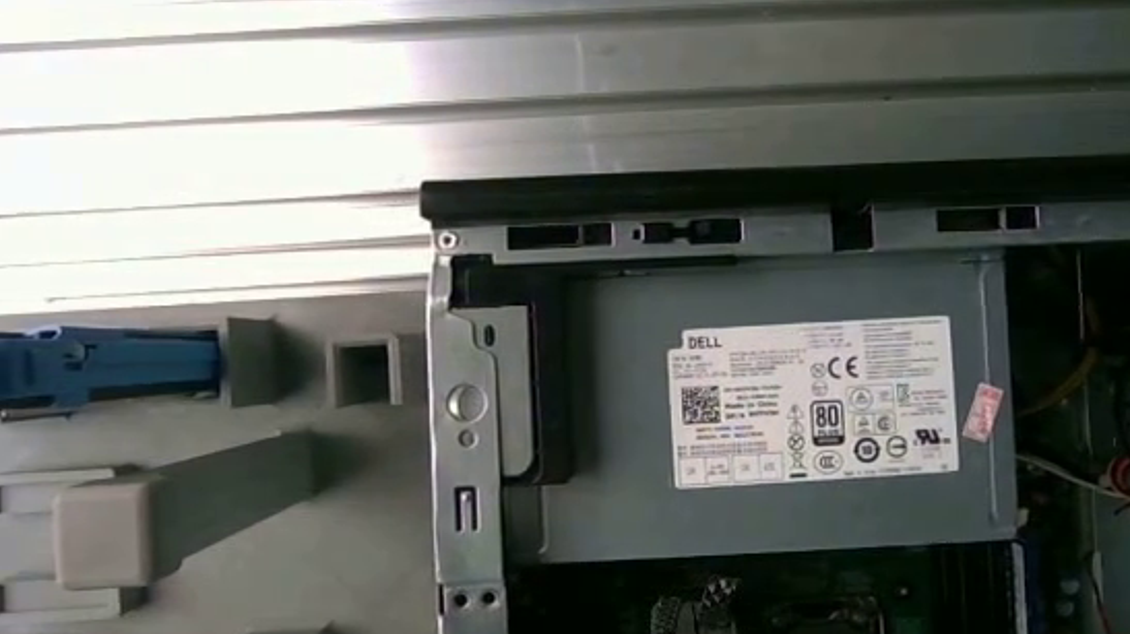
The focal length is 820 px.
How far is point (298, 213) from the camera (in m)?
0.373
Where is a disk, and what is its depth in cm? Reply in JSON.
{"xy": [98, 366], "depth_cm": 25.4}
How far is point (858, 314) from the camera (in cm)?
22.0
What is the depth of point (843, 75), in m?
0.378
